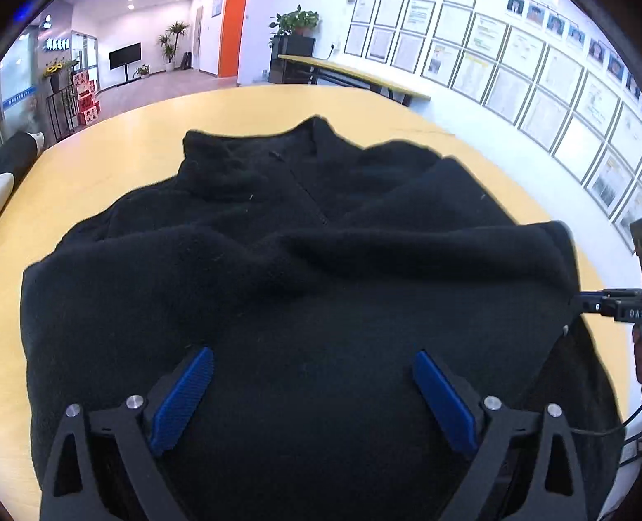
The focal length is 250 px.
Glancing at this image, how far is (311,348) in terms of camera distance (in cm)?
11.4

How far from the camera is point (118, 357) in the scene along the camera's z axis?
0.278 feet

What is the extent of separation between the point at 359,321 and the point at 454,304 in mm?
67

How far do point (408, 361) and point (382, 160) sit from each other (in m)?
0.200

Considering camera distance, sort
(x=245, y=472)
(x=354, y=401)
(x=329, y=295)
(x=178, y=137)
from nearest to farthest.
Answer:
(x=245, y=472)
(x=354, y=401)
(x=329, y=295)
(x=178, y=137)

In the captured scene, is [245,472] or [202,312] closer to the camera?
[245,472]

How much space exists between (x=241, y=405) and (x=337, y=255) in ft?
0.299

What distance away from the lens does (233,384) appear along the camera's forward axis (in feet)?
0.315

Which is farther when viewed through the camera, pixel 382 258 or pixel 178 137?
pixel 178 137

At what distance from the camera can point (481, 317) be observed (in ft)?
0.446

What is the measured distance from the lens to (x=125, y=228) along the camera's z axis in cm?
13.0

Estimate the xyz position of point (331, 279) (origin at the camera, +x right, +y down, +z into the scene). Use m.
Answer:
(0.006, 0.011, 0.141)

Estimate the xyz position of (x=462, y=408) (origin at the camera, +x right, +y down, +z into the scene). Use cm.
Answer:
(4.6, 4.7, 6.1)

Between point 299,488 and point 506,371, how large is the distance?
13.1cm

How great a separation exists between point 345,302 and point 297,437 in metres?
0.074

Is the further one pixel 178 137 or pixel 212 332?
pixel 178 137

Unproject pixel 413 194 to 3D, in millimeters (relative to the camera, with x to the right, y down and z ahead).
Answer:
(79, -58, 200)

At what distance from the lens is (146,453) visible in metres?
0.036

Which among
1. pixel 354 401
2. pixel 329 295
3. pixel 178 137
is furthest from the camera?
pixel 178 137

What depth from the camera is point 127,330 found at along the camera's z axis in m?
0.091

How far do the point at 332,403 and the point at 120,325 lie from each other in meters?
0.108

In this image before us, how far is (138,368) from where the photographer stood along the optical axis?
0.287 ft

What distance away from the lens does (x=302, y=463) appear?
0.241 feet
